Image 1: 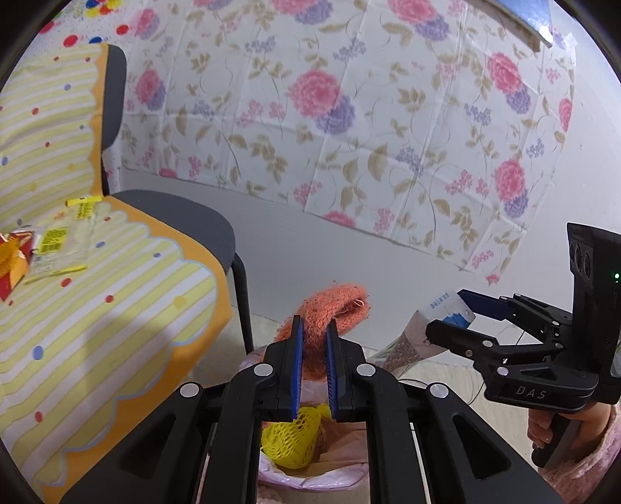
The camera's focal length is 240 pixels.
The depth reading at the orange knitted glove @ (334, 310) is 11.9 cm.
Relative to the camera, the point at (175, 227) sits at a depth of 27.3 cm.
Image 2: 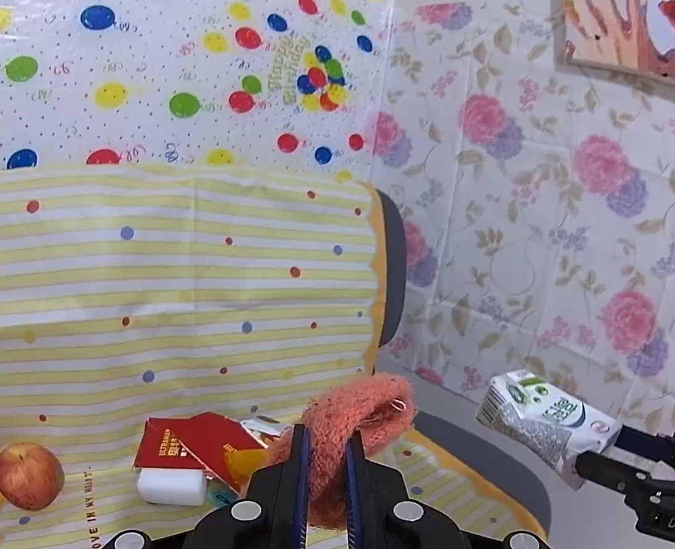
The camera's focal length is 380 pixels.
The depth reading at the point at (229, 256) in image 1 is 28.6 cm.
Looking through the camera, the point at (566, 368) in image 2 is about 59.5 cm away.
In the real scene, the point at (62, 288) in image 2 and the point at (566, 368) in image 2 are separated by 77.7 cm, point to point.
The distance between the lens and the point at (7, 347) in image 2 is 27.4 cm.
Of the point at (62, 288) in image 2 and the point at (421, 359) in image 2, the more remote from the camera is the point at (421, 359) in image 2.
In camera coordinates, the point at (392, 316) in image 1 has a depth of 68.7 cm.
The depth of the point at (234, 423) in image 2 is 40.4 cm.
